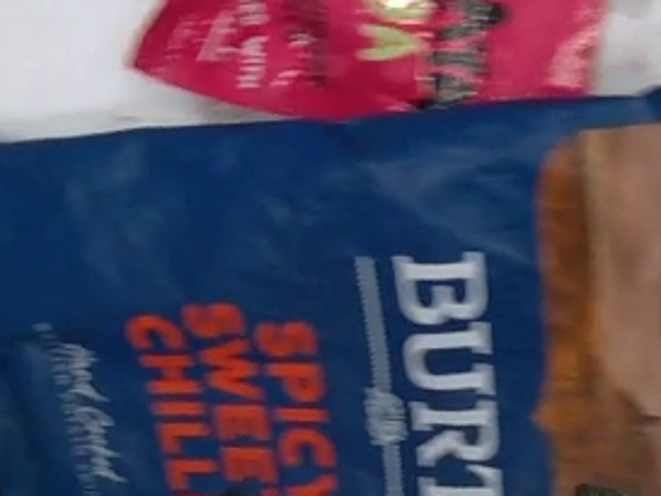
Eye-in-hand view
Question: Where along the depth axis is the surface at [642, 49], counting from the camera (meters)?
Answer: The surface at [642, 49] sits about 0.213 meters away.

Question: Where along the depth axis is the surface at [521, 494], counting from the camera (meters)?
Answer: The surface at [521, 494] sits about 0.209 meters away.

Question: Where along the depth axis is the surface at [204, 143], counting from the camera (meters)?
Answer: The surface at [204, 143] sits about 0.219 meters away.

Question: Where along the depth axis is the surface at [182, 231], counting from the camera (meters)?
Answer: The surface at [182, 231] sits about 0.223 meters away.

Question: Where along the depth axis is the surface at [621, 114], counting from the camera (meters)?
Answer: The surface at [621, 114] sits about 0.189 meters away.

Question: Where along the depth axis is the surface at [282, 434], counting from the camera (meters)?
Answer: The surface at [282, 434] sits about 0.231 meters away.

